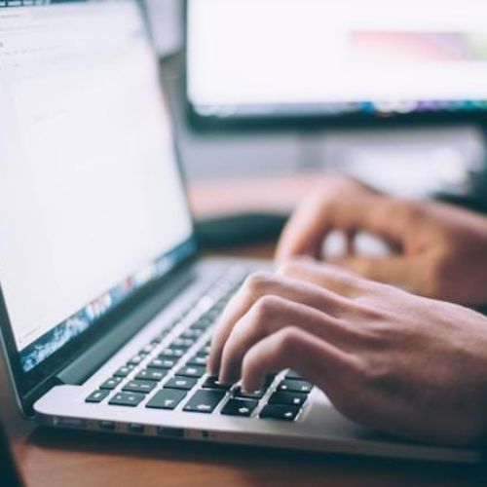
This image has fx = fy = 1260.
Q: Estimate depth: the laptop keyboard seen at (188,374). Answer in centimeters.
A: 65.4 cm
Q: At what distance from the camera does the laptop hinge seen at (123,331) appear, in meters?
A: 0.732 m
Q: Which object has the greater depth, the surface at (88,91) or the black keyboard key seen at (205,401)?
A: The surface at (88,91)
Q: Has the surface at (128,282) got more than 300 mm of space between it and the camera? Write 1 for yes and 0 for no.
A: 1
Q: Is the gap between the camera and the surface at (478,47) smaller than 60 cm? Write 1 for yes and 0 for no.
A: 0
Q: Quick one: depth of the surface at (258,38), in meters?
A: 1.006 m
